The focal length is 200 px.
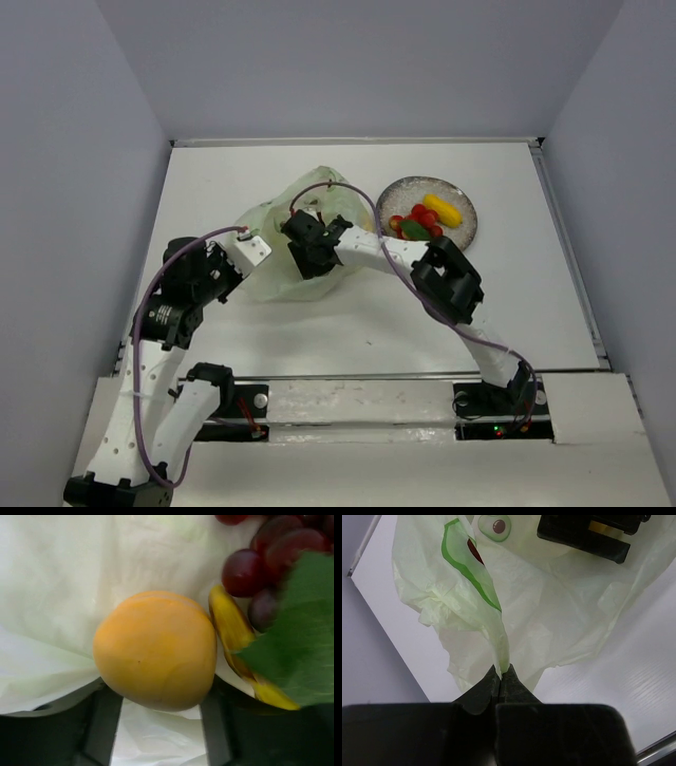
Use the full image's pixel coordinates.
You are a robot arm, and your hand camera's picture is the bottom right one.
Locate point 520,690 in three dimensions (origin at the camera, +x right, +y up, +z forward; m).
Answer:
(0.005, -0.021, 0.091)

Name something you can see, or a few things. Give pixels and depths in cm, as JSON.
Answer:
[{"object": "bag", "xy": [550, 615], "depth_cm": 31.0}]

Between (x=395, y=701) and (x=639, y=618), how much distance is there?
0.469m

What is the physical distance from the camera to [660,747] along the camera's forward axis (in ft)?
0.861

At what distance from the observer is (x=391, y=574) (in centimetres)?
47.9

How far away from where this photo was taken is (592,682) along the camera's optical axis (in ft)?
0.965

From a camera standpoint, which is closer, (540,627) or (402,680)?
(540,627)

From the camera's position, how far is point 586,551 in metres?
0.215

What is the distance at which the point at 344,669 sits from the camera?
1.311ft

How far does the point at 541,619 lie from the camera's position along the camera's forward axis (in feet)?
1.038

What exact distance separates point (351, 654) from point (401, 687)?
122 mm

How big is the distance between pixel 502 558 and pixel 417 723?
0.323 m

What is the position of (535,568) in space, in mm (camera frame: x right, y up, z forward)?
(38, 114, 307)

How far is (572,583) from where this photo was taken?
0.958 feet

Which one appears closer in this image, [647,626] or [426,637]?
[647,626]

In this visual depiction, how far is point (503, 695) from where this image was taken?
0.087 m

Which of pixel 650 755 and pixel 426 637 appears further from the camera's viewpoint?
pixel 426 637

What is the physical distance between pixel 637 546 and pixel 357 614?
2.010 feet
